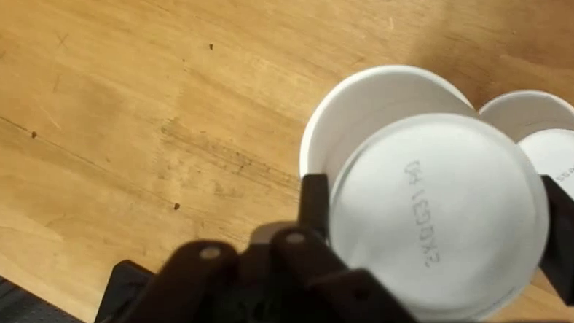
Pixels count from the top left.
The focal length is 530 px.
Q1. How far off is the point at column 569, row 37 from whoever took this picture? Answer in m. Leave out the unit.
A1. 0.365

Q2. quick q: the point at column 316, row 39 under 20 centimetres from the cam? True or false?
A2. false

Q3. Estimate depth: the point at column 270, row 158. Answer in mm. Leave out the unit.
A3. 449

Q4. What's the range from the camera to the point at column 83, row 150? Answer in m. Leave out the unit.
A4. 0.500

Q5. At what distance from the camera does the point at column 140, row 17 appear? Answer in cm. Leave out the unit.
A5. 45.9

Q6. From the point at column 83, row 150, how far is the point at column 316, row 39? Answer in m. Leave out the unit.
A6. 0.238

